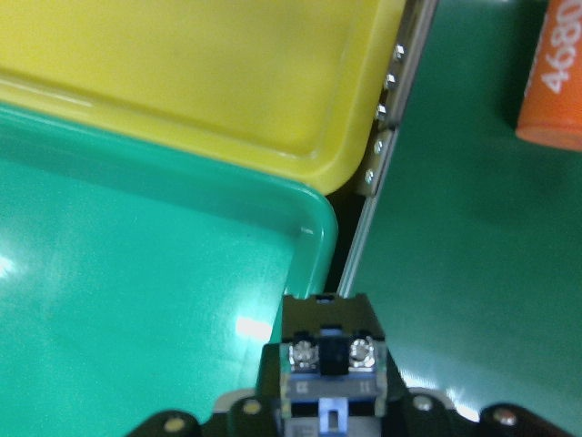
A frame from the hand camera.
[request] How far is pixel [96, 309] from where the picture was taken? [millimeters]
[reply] 274 mm
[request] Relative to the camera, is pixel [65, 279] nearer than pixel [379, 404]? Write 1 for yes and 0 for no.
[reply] 0
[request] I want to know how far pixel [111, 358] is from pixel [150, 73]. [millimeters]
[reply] 186 mm
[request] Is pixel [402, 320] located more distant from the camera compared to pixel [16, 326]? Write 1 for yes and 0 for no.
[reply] 0
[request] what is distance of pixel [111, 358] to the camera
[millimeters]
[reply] 279 mm
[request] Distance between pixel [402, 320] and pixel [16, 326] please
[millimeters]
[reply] 247 mm
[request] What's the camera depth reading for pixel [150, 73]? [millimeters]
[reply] 258 mm
